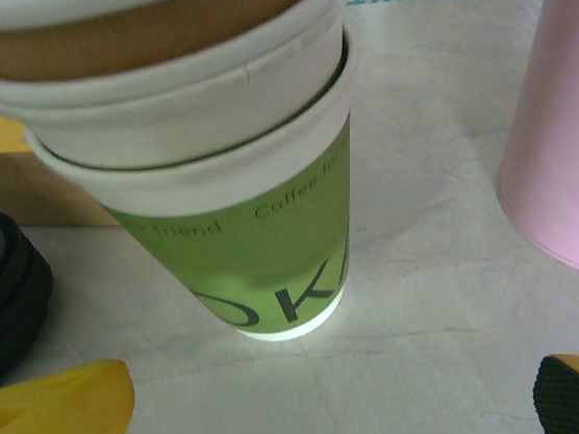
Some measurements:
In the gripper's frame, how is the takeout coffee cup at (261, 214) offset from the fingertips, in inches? Left 0.7 in, then up 1.2 in, then forward 1.0 in.
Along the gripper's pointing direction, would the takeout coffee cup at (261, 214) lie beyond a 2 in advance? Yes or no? No.
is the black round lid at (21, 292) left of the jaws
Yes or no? Yes.
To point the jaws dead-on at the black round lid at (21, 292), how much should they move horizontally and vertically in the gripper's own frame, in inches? Left 5.2 in, then down 1.1 in.
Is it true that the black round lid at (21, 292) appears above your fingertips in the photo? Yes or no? Yes.
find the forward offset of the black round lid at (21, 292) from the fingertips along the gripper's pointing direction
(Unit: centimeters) About 7.2 cm.
